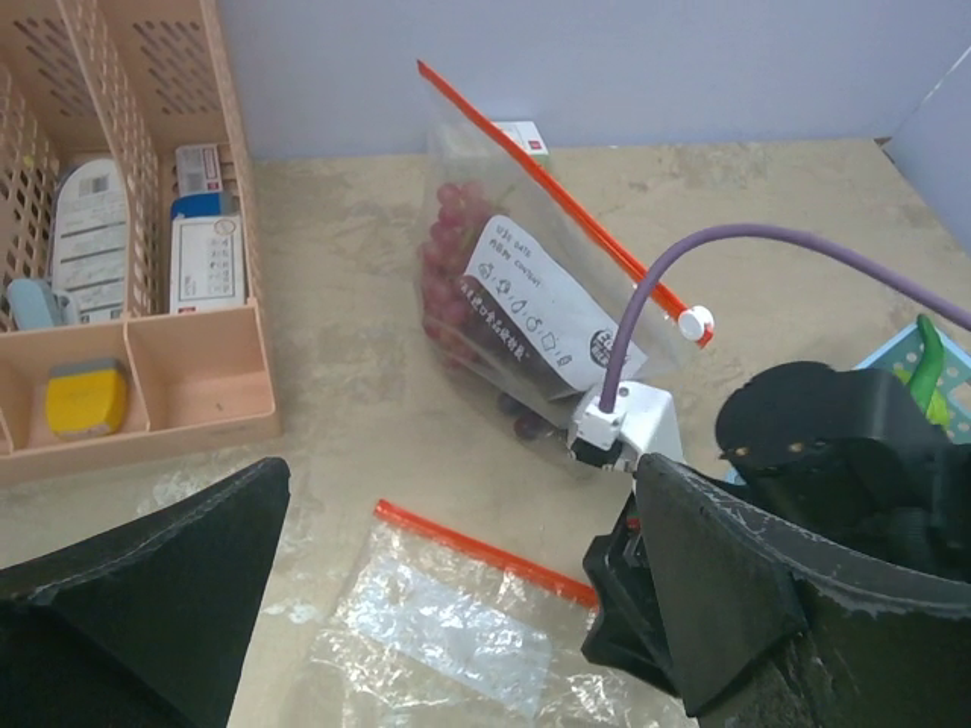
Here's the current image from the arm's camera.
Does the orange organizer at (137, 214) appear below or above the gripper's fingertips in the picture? The orange organizer at (137, 214) appears above the gripper's fingertips in the picture.
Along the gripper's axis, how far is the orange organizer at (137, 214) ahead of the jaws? 30.8 cm or so.
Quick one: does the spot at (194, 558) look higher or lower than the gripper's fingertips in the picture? In the picture, the spot at (194, 558) appears lower than the gripper's fingertips.
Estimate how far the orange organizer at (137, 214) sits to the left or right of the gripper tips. My estimate is 26.1 cm to the left.
